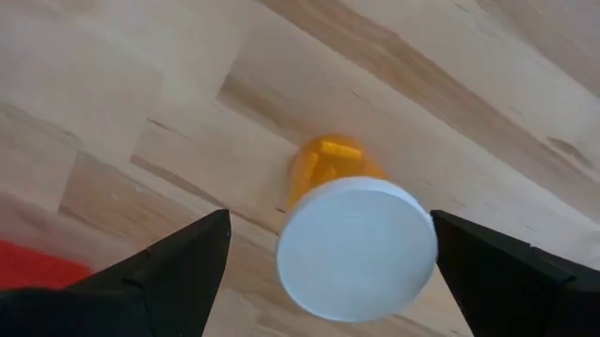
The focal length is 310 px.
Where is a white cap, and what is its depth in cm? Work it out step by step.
Pixel: (357, 247)
Edge pixels: (277, 249), (436, 249)
Apparent span = 436 - 277 = 159 px
Actual span: about 4.3 cm
Depth = focal length * actual span / apparent span = 310 * 4.3 / 159 = 8.4 cm
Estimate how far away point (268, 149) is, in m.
0.142
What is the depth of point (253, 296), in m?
0.173
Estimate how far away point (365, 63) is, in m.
0.130
